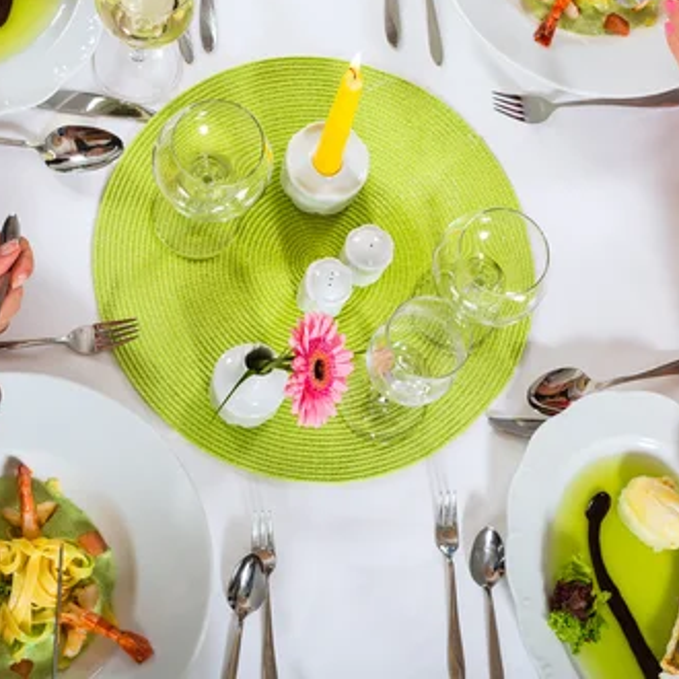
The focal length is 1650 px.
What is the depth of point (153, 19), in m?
1.32
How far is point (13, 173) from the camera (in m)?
1.34
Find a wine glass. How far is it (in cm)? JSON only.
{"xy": [143, 15], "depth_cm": 132.5}
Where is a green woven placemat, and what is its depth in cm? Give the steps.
Location: (278, 260)
Endpoints: (159, 412), (447, 108)
Apparent span = sqrt((447 - 159)^2 + (412 - 108)^2) = 419 px
Real span: about 34.3 cm
Distance from the camera = focal length * real span / apparent span = 1650 * 34.3 / 419 = 135.1 cm
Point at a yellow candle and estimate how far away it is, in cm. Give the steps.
Location: (340, 122)
Endpoints: (322, 175), (361, 54)
Apparent span = sqrt((361 - 322)^2 + (175 - 54)^2) = 127 px
Real span: about 9.8 cm
Distance from the camera = focal length * real span / apparent span = 1650 * 9.8 / 127 = 127.3 cm
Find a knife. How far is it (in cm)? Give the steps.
Location: (95, 105)
Endpoints: (40, 103), (155, 114)
Apparent span = sqrt((155 - 40)^2 + (114 - 103)^2) = 116 px
Real span: about 9.5 cm
Distance from the camera = focal length * real span / apparent span = 1650 * 9.5 / 116 = 135.1 cm
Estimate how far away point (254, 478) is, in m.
1.30
